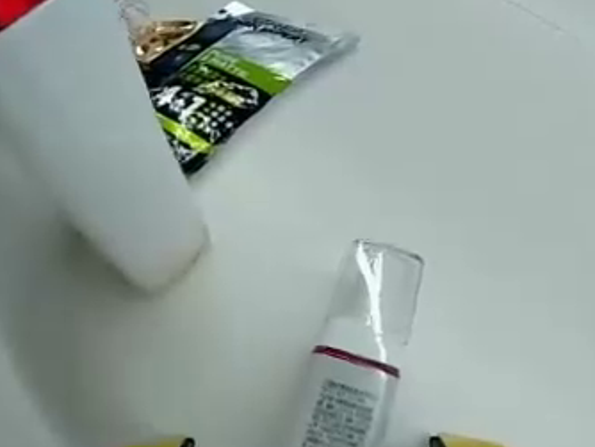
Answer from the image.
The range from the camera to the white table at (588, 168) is 17.6 centimeters.
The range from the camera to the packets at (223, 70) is 21.7 centimeters.
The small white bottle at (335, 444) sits 8.8 centimeters from the camera.
